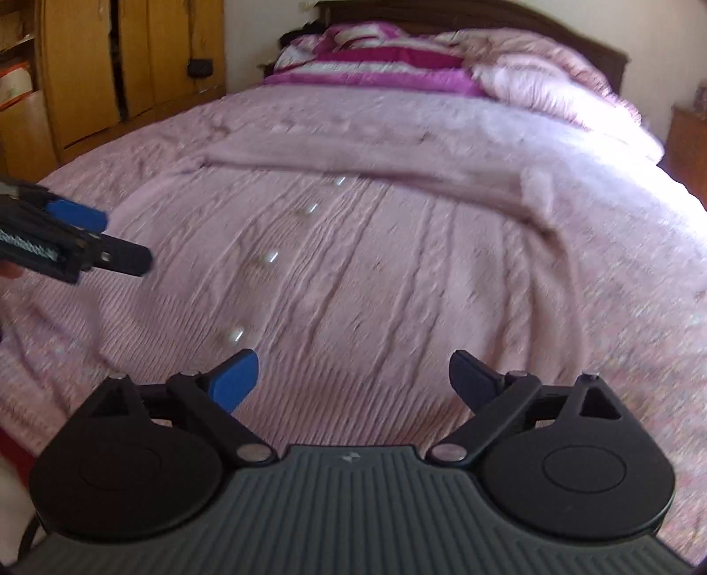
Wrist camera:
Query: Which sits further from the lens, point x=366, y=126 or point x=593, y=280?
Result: point x=366, y=126
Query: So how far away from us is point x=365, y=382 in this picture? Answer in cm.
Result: 18.4 centimetres
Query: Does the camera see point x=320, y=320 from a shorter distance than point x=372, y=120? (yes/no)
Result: yes
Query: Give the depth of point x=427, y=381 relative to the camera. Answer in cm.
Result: 18.3 centimetres
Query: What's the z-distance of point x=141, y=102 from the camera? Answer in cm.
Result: 166.2 centimetres
